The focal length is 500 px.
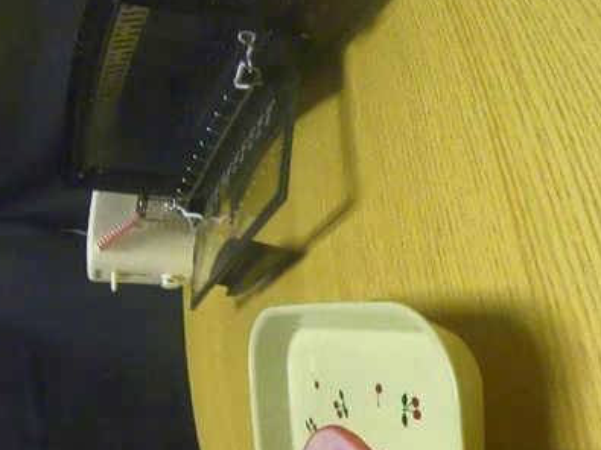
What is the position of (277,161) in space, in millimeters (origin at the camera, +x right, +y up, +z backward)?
(-15, 42, -288)

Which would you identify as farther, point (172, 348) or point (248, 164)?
point (172, 348)

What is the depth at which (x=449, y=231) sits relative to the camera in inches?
7.83

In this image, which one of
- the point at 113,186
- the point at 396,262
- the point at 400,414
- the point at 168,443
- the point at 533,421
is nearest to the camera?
the point at 533,421

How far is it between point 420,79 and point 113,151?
0.330 metres

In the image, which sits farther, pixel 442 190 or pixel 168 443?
pixel 168 443

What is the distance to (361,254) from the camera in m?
0.265

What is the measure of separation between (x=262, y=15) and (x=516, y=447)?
0.966ft

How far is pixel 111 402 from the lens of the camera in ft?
3.124

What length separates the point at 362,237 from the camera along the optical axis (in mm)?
267

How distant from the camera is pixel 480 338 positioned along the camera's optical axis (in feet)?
0.564

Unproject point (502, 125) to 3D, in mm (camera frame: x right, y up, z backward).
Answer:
(77, 47, -177)

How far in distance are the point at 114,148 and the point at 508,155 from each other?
0.391m

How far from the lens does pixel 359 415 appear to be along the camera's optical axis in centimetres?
19.4

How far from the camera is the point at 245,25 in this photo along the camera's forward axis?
0.984 ft

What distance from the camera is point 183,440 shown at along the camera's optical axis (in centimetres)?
96.0

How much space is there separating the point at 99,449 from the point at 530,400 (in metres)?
1.022
